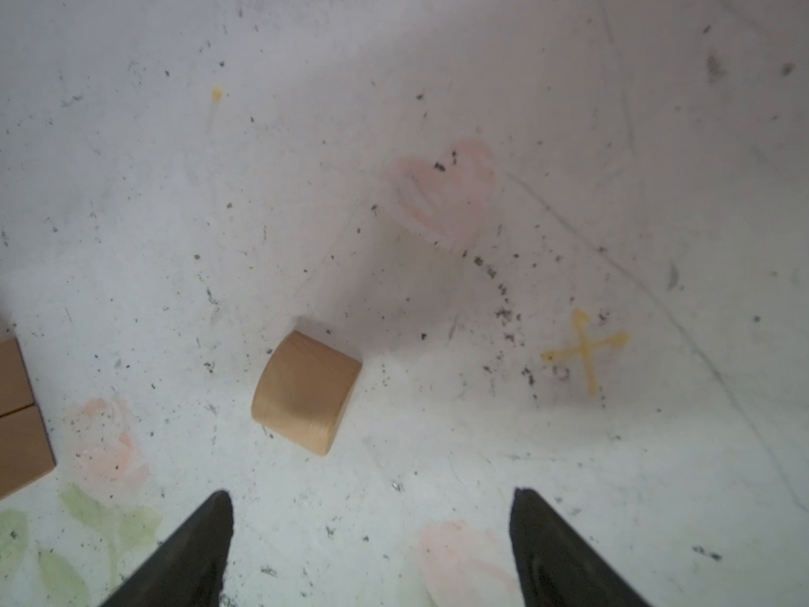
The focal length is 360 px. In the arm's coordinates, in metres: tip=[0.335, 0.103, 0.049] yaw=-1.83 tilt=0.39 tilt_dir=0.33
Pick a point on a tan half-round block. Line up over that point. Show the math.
Tan half-round block: at (310, 375)
Where the gripper would land: (392, 436)
Gap right in the image ~ -0.025 m
Gap up in the image ~ 0.024 m
Image right, in the arm's axes = (cos(yaw), sin(yaw)) = (cos(-1.83), sin(-1.83)) = (-0.256, -0.967)
Image up, in the arm's axes = (-sin(yaw), cos(yaw)) = (0.967, -0.256)
Move = gap right * image right + gap up * image up = -0.025 * (-0.256, -0.967) + 0.024 * (0.967, -0.256) = (0.030, 0.018) m
Target = tip + move = (0.335, 0.103) + (0.030, 0.018) = (0.365, 0.121) m
Distance to move = sqrt(0.030**2 + 0.018**2) = 0.035 m
Already lined up (within 0.02 m)? 0.035 >= 0.02, so no
